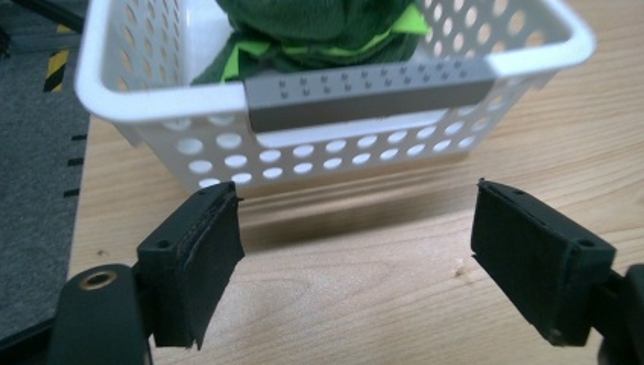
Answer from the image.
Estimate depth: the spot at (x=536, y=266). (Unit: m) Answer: 0.074 m
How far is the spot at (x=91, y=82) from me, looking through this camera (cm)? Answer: 9.7 cm
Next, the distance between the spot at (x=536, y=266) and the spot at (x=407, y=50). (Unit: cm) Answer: 14.6 cm
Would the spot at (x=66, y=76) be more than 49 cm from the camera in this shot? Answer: yes
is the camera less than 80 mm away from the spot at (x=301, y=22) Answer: no
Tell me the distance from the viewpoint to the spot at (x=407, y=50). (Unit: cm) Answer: 18.6 cm
